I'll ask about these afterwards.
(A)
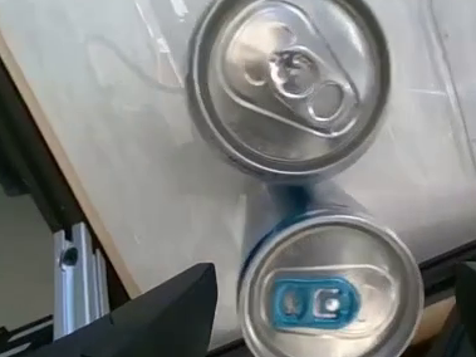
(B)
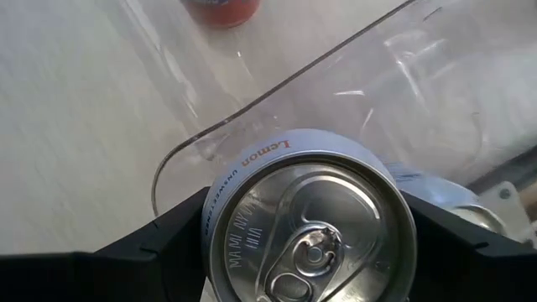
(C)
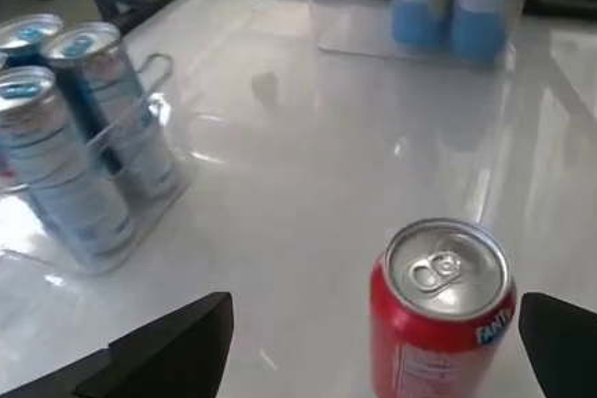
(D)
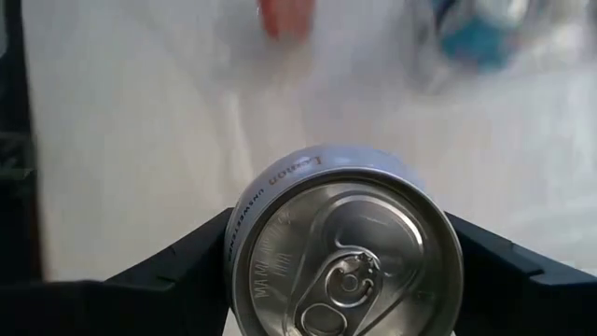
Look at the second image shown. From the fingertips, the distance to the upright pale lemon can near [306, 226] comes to 1.4in.
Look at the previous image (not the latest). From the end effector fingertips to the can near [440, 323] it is 3.3in.
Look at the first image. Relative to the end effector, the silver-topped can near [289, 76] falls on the left.
